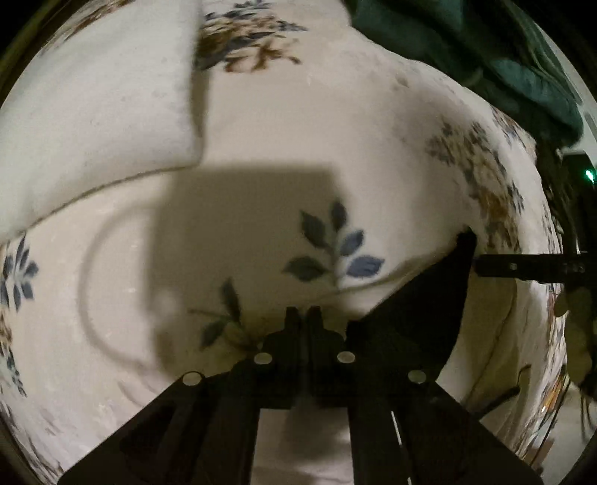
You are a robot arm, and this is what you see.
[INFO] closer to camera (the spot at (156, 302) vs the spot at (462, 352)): The spot at (156, 302)
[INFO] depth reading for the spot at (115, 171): 82 mm
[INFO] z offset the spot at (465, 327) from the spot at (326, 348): 60 mm
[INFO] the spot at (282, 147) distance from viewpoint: 124 mm
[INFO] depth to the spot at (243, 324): 104 mm
